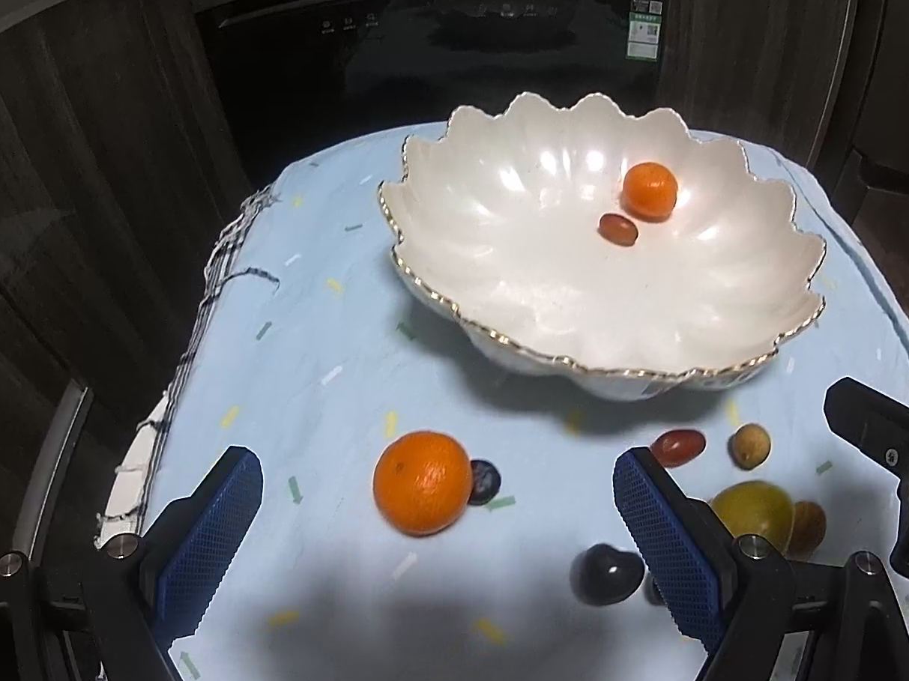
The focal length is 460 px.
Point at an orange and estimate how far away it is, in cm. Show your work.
Location: (424, 471)
Edge pixels: (372, 483), (472, 483)
Apparent span = 472 - 372 = 100 px
Actual span: about 4.3 cm
Distance from the camera = focal length * actual span / apparent span = 460 * 4.3 / 100 = 19.8 cm
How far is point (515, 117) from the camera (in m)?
0.343
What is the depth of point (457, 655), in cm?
15.8
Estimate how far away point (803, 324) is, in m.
0.177
